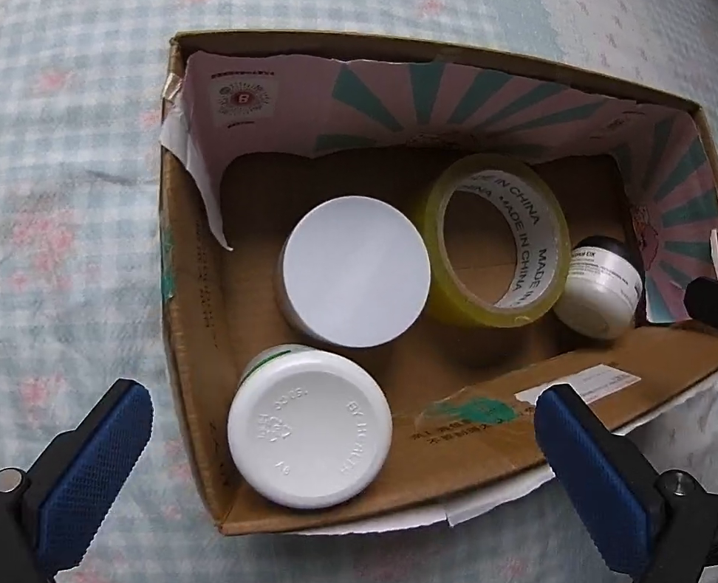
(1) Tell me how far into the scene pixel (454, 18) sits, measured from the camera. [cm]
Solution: Somewhere near 28.7 centimeters.
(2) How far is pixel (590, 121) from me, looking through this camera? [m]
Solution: Looks like 0.231 meters.
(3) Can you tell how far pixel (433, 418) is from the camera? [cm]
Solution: 21.0 centimeters.
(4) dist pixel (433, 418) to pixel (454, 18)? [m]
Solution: Roughly 0.274 meters.
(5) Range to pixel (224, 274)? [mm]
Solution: Approximately 224 millimeters.
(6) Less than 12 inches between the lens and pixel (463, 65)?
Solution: yes
